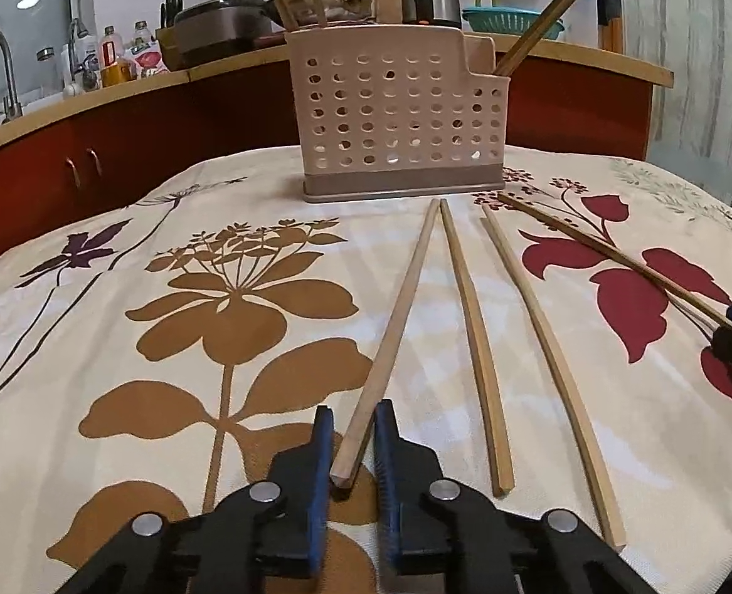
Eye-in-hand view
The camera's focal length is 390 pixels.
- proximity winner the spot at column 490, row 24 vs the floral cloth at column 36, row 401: The floral cloth at column 36, row 401
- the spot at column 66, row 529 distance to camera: 9 centimetres
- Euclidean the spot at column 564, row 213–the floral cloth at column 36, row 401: 38 centimetres
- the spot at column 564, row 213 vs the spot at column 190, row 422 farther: The spot at column 564, row 213
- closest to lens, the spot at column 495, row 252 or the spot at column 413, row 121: The spot at column 495, row 252
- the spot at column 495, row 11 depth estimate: 75 centimetres
